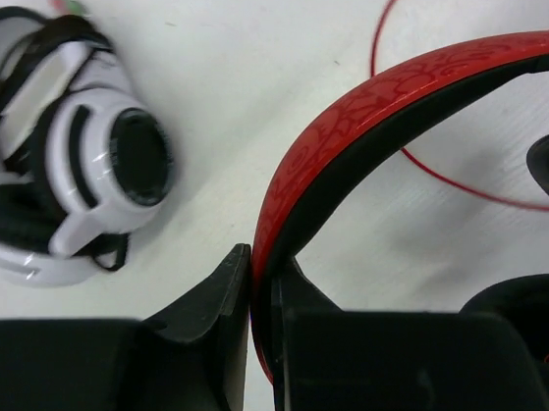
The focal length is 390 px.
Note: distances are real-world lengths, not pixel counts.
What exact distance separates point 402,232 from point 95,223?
0.209 m

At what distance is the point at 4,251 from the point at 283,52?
22.7cm

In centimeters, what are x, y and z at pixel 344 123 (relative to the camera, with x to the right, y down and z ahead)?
(1.9, -2.2, 10.4)

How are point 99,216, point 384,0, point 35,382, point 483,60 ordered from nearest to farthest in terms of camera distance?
point 35,382 → point 483,60 → point 99,216 → point 384,0

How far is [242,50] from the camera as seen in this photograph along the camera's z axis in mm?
282

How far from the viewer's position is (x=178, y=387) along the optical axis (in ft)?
0.175

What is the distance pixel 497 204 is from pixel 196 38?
24.8cm

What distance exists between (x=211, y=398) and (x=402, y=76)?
3.61 inches

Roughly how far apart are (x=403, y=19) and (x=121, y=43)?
21.1cm

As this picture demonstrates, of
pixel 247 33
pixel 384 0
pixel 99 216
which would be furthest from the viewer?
pixel 247 33

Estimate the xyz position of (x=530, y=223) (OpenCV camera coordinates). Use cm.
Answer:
(17.8, 1.2, 26.3)

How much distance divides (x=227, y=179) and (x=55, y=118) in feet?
0.406

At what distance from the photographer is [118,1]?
0.966ft

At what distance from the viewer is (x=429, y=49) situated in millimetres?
258

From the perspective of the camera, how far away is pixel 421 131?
104 mm

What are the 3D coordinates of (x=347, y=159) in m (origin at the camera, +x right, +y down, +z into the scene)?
(0.019, -0.012, 0.101)

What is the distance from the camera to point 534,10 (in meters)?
0.242

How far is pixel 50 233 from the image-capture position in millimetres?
237

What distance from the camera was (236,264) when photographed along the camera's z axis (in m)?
0.119

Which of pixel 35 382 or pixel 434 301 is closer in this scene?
pixel 35 382

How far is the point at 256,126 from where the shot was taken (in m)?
0.290

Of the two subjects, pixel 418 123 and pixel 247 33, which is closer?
pixel 418 123

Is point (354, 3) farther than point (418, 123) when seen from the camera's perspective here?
Yes
